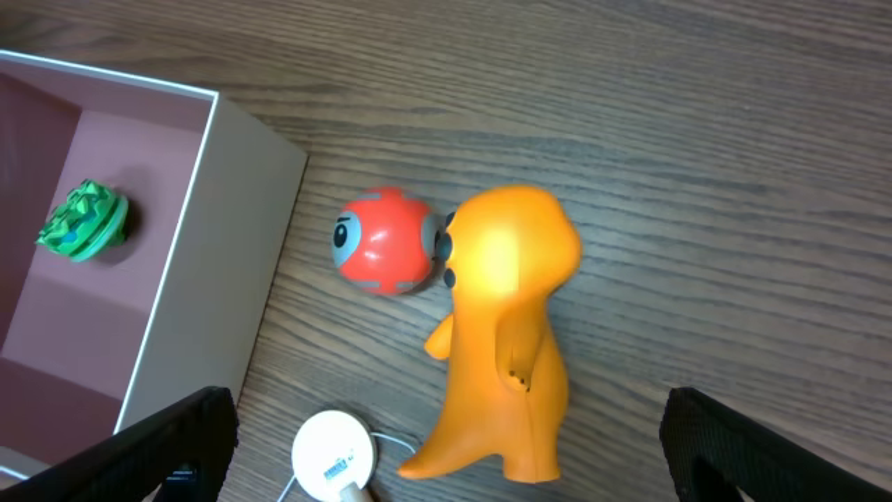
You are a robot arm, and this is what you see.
I'm about to grab the red ball. How wide is it (cm)? A rough figure will do. Return JSON.
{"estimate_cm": 5}
Give me the range from the camera to the green ribbed toy. Answer in cm. A rough figure will do. Return JSON.
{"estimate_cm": 28}
What's the range from the camera to the painted eye located at 349,227 (cm)? A rough figure will do. Return JSON.
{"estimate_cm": 23}
